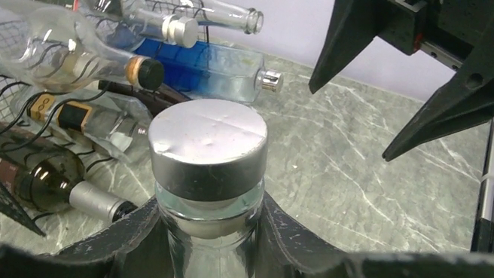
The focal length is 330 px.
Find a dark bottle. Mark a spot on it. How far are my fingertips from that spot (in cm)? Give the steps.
Where the fingertips would meet: at (217, 190), depth ≈ 14.9 cm
Dark bottle: at (40, 171), depth ≈ 33.2 cm
Forward = object depth - fingertip depth = 33.2 - 14.9 = 18.3 cm
Right of the fingertips ≈ -19.0 cm
Down from the fingertips ≈ 0.2 cm
Distance = √(forward² + right² + down²) = √(18.3² + (-19.0)² + 0.2²) = 26.4 cm
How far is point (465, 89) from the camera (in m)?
0.196
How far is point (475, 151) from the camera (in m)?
0.458
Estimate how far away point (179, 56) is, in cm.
50.1
